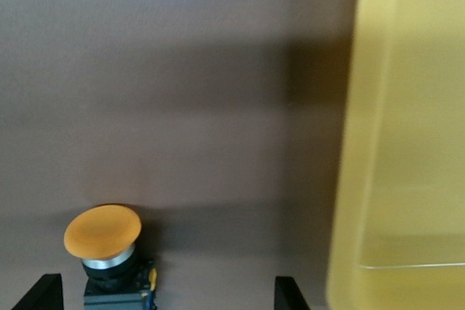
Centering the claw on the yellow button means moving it 1.3 inches left and 0.8 inches up.
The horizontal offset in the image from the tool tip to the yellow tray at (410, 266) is 5.3 inches right.
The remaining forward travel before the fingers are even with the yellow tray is 1.6 inches.
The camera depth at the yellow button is 6.9 inches.
